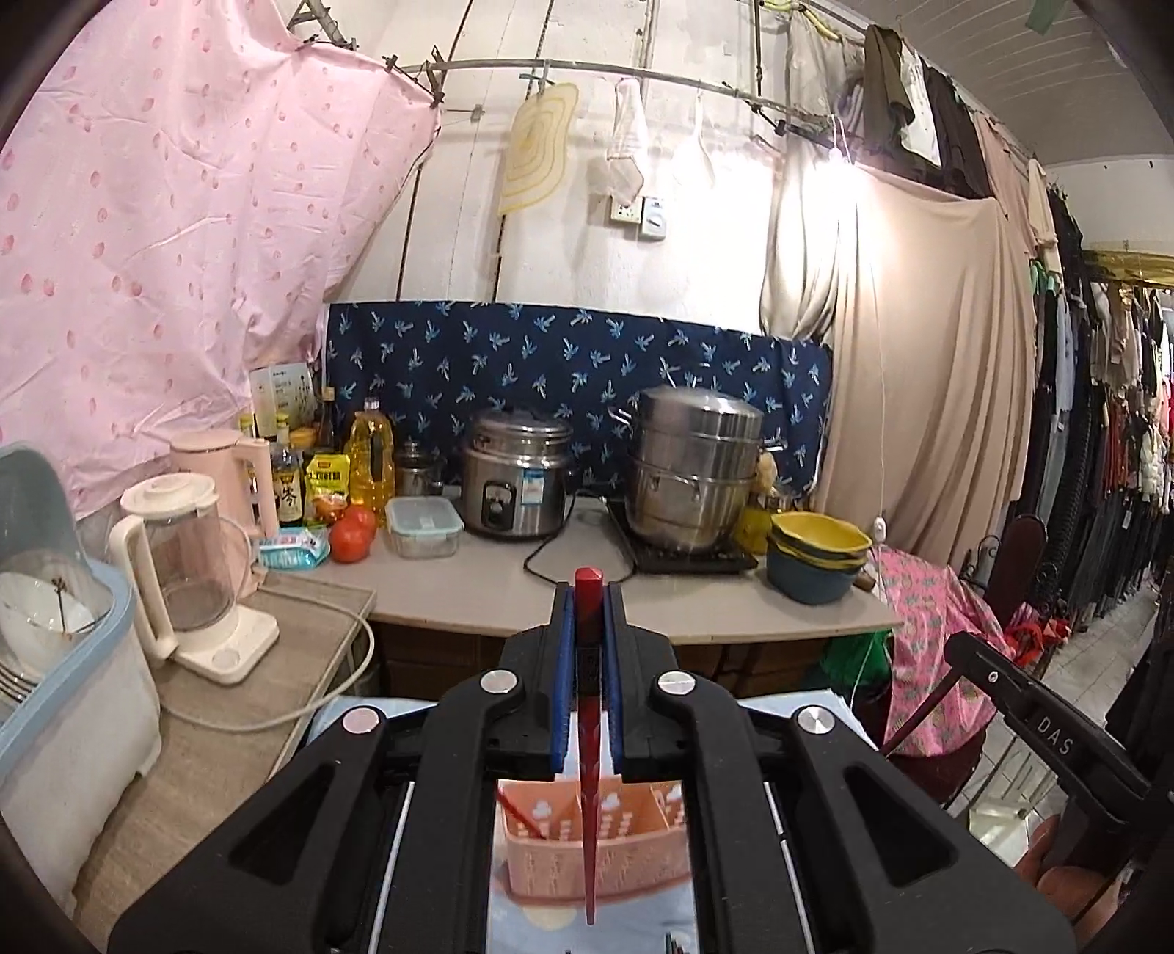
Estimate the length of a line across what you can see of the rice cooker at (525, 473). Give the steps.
Actual size ≈ 22.9 cm
Endpoints: (463, 471), (568, 476)
Size in pixels = √((568 − 463)² + (476 − 471)²) = 105 px
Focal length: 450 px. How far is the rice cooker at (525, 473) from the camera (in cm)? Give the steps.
Distance = focal length × actual size / size in pixels = 450 × 22.9 / 105 = 98.1 cm
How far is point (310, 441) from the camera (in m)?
0.952
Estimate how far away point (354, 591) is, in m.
0.645
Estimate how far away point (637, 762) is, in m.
0.060
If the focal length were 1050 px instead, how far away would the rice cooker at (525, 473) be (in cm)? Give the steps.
Distance = focal length × actual size / size in pixels = 1050 × 22.9 / 105 = 229.0 cm
